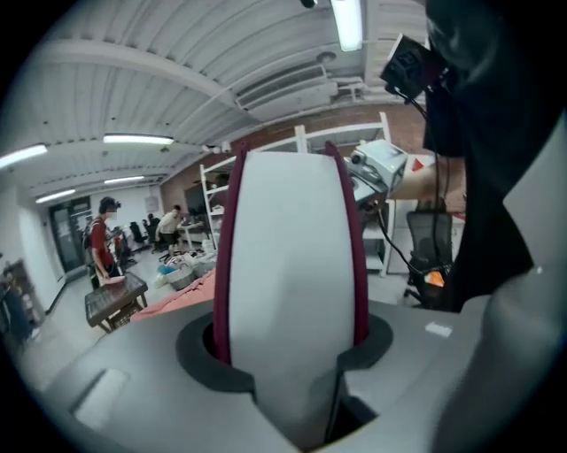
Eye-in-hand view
Q1. What is the Euclidean distance between the surface at [217, 149] and the surface at [255, 128]? I need it in meters.
A1. 0.84

Q2. What is the Euclidean distance between the surface at [195, 137] and the surface at [189, 298]? I need it in meters.
A2. 3.74

Q3. What is the Euclidean distance between the surface at [340, 119] and the surface at [262, 103]? I need it in meters.
A3. 1.25

Q4. For this image, is the camera closer to the surface at [195, 137] or not, when compared with the surface at [340, 119]? Answer yes or no.
A4. no

Q5. How far is the surface at [262, 103] from me, looking through this camera? I need it in meters.
A5. 1.57

Q6. Can you tell how far the surface at [217, 149] is from the camera? I need it in meters.
A6. 2.15

Q7. From this vantage point, how far off is the surface at [189, 298]? I need it in meters.
A7. 0.44

Q8. I'm checking: the surface at [255, 128] further than 1m from the camera? Answer yes or no.
A8. yes

